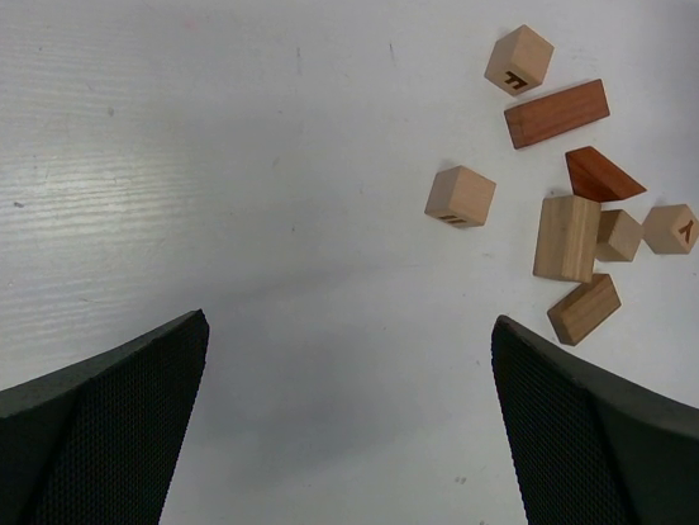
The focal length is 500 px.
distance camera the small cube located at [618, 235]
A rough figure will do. 14 in
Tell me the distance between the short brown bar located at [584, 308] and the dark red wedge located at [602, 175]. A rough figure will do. 4 in
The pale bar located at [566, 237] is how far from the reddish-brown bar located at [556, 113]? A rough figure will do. 4 in
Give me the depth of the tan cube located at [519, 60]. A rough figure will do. 13 in
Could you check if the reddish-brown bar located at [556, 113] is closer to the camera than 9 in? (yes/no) no
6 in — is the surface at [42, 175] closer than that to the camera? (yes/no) no
